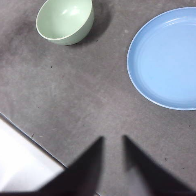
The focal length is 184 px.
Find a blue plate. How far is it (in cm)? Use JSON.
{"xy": [185, 57], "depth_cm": 34.2}
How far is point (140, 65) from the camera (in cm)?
36.1
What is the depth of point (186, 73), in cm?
33.2
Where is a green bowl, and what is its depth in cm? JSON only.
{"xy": [65, 20], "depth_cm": 44.9}
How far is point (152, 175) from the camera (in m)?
0.075
